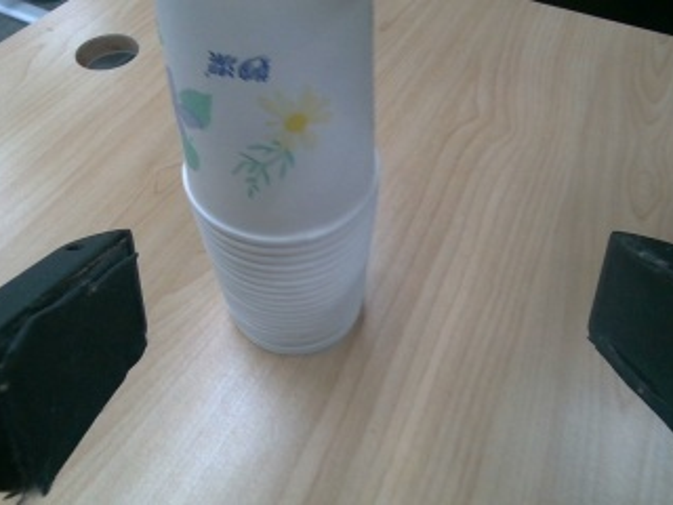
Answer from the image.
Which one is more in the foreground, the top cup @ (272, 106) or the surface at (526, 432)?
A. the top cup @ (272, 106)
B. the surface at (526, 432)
A
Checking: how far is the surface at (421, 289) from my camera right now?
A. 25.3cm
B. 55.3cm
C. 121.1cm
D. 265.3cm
A
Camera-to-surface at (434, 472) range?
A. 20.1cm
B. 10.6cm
A
